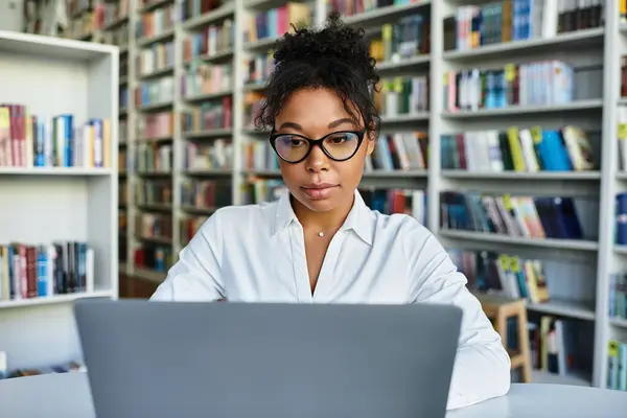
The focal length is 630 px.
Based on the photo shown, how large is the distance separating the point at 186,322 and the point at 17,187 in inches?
100

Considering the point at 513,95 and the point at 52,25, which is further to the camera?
the point at 52,25

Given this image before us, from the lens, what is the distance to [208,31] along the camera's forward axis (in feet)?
18.2

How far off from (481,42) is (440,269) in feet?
8.89

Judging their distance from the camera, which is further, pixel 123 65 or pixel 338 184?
pixel 123 65

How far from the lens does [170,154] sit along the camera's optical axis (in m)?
6.05

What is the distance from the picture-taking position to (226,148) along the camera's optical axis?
5.33 metres

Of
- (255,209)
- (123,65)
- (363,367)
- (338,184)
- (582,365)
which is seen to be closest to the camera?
(363,367)

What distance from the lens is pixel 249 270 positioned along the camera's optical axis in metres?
1.29

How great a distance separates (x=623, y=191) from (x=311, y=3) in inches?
108

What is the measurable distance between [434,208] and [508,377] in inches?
113

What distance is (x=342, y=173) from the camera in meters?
1.07

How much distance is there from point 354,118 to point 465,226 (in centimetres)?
267

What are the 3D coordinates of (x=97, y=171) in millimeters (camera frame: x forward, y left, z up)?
(2701, 924, 159)

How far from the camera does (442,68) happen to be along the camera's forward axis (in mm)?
3707

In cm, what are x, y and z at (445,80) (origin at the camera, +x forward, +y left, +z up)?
(371, -78, 75)

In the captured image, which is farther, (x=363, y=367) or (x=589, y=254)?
(x=589, y=254)

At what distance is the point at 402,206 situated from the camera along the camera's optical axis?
3.86 meters

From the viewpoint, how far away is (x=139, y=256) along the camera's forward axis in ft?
21.2

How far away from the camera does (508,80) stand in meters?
3.41

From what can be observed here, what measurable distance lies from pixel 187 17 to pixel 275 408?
5.77 meters

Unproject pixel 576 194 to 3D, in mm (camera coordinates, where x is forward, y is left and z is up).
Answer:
(3387, -1411, 76)

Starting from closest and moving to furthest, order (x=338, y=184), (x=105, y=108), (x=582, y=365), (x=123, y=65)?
1. (x=338, y=184)
2. (x=105, y=108)
3. (x=582, y=365)
4. (x=123, y=65)
